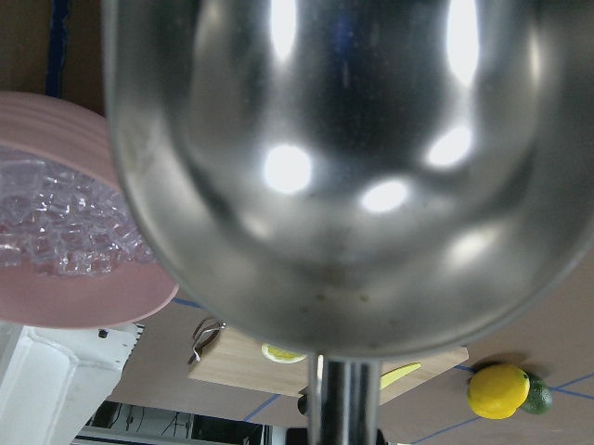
the surface at 125,272 vs the surface at 235,46 nearer: The surface at 235,46.
depth to the surface at 205,263: 4.0 in.
viewer distance to the surface at 367,418: 3.8 in.
the surface at 125,272 distance from the surface at 370,57: 12.5 in.
viewer distance to the surface at 264,170: 4.1 in.
